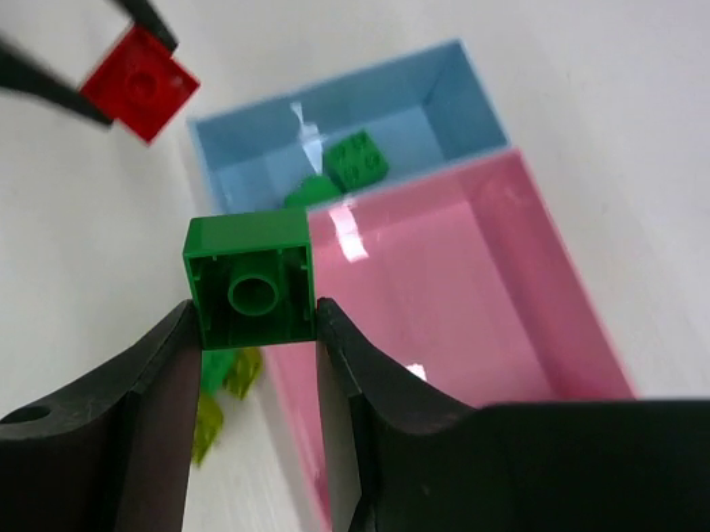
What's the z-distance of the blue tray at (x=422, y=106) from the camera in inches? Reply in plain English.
It's about 14.7 inches away.

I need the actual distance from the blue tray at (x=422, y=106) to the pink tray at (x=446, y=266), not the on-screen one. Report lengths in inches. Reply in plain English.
4.5 inches or so.

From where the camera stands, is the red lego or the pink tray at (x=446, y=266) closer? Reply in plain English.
The closer one is the red lego.

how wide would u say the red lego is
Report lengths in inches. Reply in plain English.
I'd estimate 1.2 inches.

